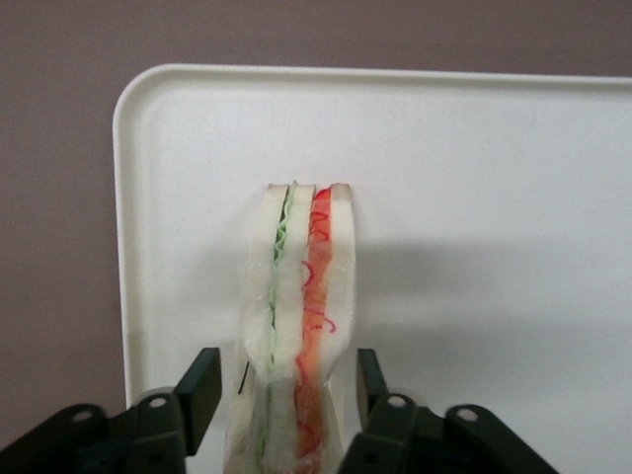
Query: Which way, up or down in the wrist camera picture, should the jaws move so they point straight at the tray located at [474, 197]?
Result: Up.
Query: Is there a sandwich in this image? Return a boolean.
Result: True
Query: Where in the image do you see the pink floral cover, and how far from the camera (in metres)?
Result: This photo doesn't show any pink floral cover.
